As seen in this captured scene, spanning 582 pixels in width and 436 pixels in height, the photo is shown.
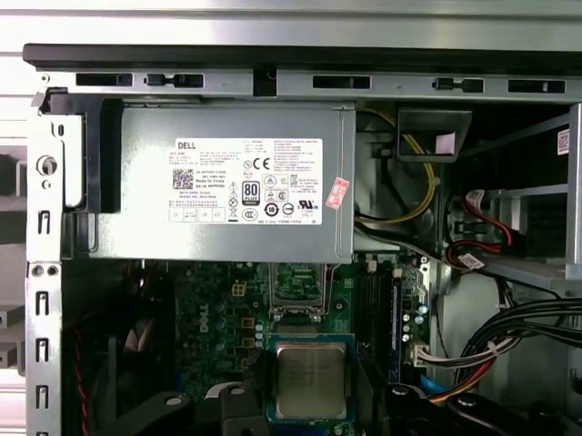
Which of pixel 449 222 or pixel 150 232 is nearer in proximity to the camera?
pixel 150 232

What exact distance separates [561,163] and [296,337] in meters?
0.165

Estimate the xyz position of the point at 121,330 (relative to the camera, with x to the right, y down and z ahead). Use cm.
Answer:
(-9.1, 5.8, 19.2)

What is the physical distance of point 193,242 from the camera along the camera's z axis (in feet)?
0.592

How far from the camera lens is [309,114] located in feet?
0.582

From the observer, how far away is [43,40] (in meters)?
0.165

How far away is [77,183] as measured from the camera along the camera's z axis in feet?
0.550

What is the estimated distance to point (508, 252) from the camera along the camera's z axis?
0.245 metres

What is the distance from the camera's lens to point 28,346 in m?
0.166

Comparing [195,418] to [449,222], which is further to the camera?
[449,222]

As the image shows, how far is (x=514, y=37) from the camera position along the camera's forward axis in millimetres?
163

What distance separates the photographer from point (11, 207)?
33.2cm

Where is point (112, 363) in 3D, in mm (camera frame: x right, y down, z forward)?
(-91, 72, 180)

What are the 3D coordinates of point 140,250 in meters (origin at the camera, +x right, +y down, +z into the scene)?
(-0.076, 0.014, 0.181)

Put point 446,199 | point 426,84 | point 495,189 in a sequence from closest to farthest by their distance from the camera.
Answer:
point 426,84 → point 495,189 → point 446,199

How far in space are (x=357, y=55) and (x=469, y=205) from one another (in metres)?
0.158

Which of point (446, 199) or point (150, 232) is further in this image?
point (446, 199)

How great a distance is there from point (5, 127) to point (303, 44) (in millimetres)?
328

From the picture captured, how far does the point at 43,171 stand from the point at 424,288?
11.54 inches

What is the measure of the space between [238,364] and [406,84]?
268 mm

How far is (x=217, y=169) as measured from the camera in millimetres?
179

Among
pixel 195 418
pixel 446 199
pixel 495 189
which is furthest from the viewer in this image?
pixel 446 199

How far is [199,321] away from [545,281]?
26.3 centimetres
